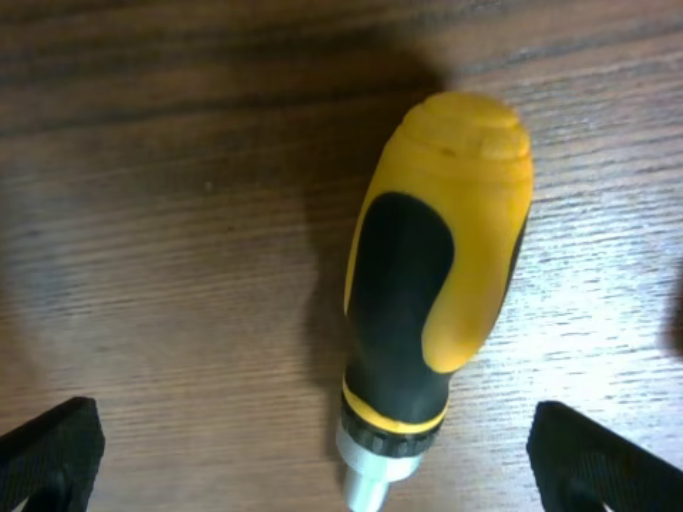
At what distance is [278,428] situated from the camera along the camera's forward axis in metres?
0.132

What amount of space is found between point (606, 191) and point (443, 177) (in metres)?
0.051

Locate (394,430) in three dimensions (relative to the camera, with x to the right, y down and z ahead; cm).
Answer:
(1.1, 3.7, 9.9)

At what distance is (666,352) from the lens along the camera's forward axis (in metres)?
0.122

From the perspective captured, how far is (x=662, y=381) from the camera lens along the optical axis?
126 mm

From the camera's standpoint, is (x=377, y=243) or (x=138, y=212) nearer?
(x=377, y=243)

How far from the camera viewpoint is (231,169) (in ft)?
0.326

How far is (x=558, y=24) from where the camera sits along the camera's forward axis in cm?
8.9

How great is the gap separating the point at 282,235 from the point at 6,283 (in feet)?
0.235

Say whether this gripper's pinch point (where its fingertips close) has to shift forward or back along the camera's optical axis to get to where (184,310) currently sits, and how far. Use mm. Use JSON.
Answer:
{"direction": "forward", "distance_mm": 20}

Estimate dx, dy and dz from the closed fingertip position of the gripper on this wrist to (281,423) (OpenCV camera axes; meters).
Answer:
(-0.012, 0.013, 0.036)

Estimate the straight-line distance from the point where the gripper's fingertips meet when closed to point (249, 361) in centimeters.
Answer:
3.3

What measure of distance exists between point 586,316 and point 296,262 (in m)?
0.073

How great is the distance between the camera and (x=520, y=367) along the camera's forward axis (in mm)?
123

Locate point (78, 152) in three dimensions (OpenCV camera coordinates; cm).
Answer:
(-5.7, -2.3, 9.7)

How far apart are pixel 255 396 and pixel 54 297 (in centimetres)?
5.8

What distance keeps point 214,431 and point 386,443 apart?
0.057m

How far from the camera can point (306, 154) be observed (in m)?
0.098

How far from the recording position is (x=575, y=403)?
0.129m

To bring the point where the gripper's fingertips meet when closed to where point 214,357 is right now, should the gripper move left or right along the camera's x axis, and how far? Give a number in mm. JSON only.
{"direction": "left", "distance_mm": 28}

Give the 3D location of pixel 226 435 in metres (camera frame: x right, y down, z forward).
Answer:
(-0.034, 0.053, 0.133)

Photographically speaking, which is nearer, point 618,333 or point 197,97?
point 197,97

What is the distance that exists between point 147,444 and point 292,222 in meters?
0.084

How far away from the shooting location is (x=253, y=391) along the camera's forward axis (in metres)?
0.126
